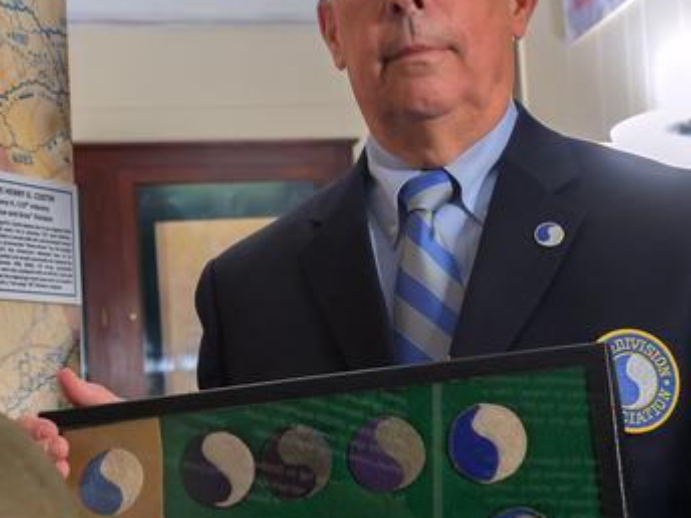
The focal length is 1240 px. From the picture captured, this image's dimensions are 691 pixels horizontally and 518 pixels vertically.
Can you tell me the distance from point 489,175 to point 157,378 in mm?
4903

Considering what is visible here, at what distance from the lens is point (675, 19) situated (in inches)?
148

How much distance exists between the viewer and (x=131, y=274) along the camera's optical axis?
620 cm

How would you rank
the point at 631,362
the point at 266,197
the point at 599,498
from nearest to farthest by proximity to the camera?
the point at 599,498
the point at 631,362
the point at 266,197

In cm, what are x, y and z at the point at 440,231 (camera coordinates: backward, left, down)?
(-142, -11, -3)

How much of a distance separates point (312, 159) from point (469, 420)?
531cm

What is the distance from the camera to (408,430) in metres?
1.08

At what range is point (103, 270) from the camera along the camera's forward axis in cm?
619

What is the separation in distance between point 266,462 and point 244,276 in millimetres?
518

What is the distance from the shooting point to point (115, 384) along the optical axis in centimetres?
615

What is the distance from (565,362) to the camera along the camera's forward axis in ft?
3.47

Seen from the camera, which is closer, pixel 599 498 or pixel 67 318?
pixel 599 498

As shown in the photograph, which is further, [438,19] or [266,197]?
[266,197]

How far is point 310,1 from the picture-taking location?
6305 millimetres

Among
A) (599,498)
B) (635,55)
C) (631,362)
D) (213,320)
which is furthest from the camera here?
(635,55)

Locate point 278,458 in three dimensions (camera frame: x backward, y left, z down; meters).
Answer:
(-1.11, 0.06, 0.18)

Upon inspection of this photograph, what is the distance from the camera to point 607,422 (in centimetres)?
105

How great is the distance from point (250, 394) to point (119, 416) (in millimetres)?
135

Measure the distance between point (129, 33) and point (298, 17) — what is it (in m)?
0.83

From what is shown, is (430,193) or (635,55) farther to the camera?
(635,55)

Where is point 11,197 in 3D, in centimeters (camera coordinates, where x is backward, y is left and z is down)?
(-163, 44, -8)

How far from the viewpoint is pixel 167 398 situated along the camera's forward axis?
45.5 inches

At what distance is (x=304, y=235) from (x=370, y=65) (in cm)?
25
